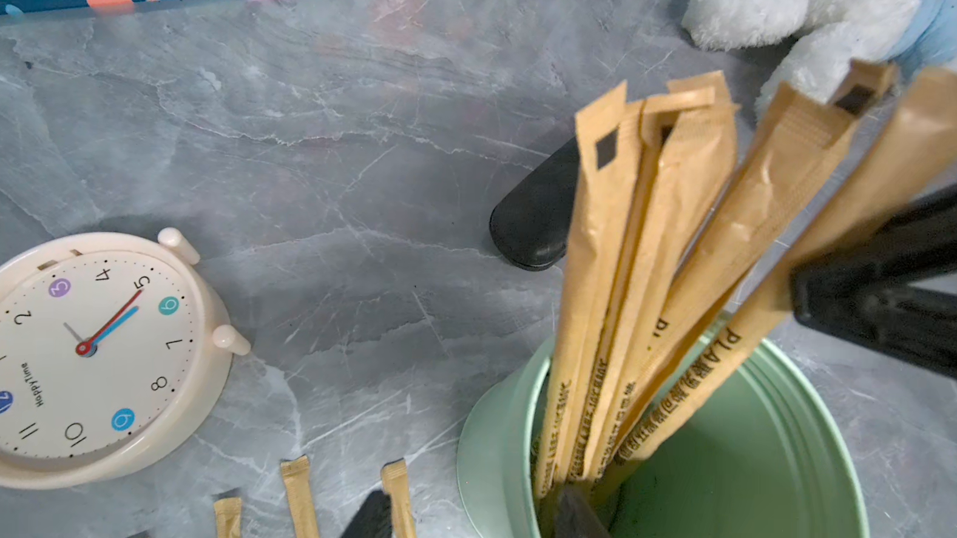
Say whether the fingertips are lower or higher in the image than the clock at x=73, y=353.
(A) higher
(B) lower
B
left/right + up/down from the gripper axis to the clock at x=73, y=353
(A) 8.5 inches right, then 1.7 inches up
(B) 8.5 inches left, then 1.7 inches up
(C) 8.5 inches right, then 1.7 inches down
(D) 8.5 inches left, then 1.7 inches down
D
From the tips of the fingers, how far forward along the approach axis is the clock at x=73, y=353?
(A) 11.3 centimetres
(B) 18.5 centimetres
A
